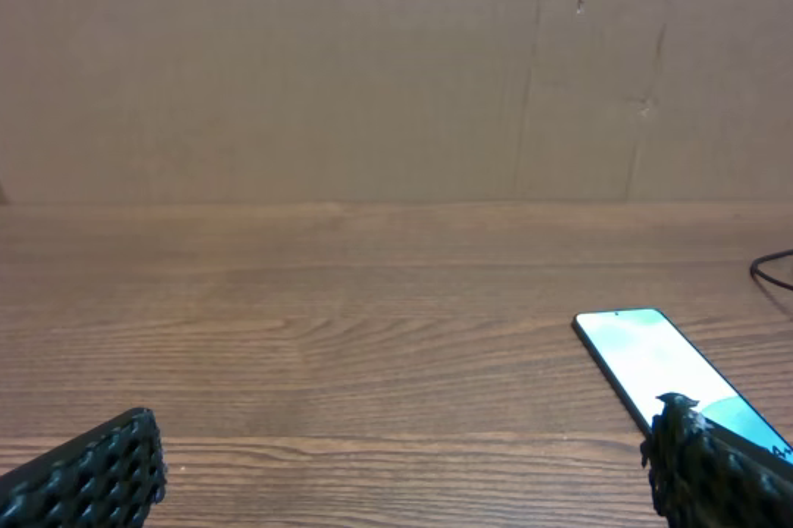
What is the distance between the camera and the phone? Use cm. Somewhere near 34.2 centimetres.
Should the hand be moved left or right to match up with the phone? The answer is right.
